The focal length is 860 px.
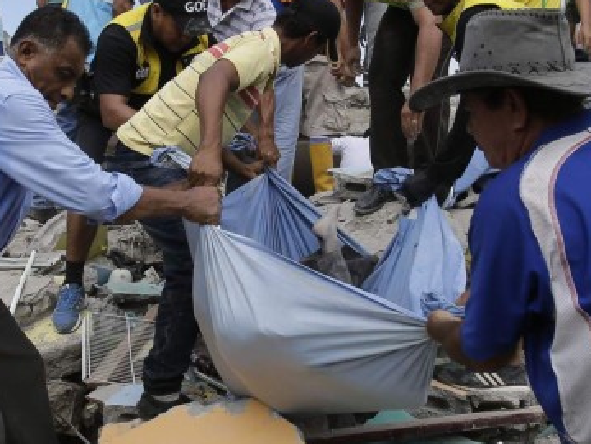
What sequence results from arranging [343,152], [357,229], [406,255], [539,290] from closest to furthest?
[539,290], [406,255], [357,229], [343,152]

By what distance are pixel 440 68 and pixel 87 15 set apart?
210cm

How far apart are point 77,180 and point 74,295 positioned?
5.23ft

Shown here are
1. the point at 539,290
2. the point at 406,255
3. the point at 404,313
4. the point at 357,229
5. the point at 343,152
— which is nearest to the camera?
the point at 539,290

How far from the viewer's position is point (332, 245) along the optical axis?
3.01 m

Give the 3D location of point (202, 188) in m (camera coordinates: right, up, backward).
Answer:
(-0.28, 0.10, -2.61)

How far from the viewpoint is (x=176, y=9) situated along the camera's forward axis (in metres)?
3.28

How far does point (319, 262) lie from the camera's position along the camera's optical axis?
2955mm

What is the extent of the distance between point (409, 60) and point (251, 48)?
5.65 feet

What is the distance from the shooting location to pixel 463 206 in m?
4.54

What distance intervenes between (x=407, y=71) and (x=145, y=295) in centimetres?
179

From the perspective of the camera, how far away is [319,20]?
3044 millimetres

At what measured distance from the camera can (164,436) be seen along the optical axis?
2.76 m

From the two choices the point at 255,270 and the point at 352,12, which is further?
the point at 352,12

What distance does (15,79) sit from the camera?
2.40 meters

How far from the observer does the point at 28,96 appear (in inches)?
93.2

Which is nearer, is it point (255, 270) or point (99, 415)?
point (255, 270)

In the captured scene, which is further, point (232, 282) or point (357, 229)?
point (357, 229)

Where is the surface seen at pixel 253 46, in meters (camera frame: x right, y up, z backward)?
(-0.15, 0.61, -2.99)

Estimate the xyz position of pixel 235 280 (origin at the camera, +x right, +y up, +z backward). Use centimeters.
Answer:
(-17, -17, -246)

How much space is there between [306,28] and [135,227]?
6.80 feet

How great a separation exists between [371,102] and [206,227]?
2.31 m

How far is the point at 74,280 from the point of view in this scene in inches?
153
